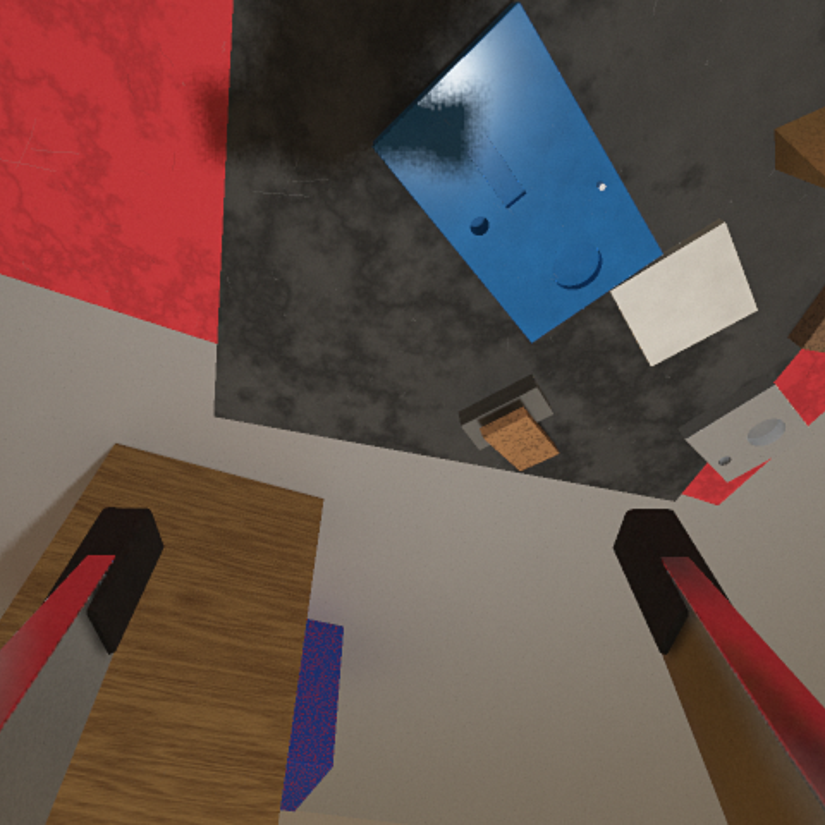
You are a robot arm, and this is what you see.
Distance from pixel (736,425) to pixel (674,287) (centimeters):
17.3
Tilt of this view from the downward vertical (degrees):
37
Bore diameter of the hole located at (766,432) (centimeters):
3.5
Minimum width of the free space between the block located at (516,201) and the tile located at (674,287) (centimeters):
1.0
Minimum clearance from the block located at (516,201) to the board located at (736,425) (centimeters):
19.2
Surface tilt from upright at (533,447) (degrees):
68
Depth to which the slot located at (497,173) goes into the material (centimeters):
0.7
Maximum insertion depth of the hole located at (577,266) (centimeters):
0.8
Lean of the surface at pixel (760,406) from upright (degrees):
89
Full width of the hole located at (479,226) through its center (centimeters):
1.4
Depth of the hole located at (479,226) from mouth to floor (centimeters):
2.1
